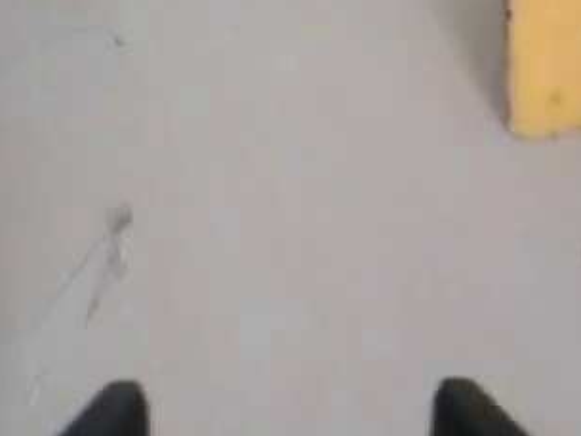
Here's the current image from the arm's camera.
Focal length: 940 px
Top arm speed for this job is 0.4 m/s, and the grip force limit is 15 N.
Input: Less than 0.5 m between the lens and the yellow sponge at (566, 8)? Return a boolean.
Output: True
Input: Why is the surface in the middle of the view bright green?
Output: It isn't green; it's pale grey.
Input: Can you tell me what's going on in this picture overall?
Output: The camera is looking at a mostly bare, pale grey surface with some dark marks and scratches on the left. Part of a yellow object shows in the top right corner, and two blurry dark tips, probably the gripper's fingers, poke in from the bottom edge.
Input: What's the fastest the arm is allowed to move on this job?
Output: The arm may move at up to 0.4 m/s.
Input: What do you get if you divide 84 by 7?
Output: 84 divided by 7 is 12.
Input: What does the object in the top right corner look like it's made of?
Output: Possibly sponge or foam.
